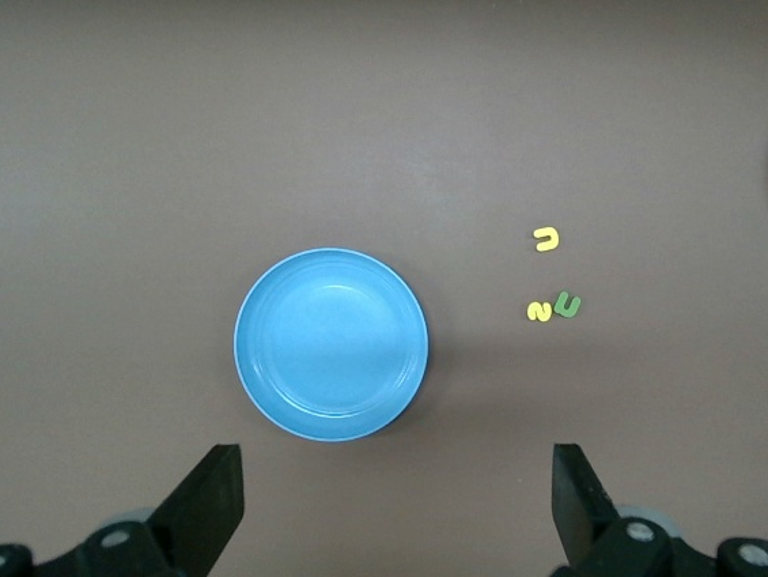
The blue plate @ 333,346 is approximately 20.0 cm in width.
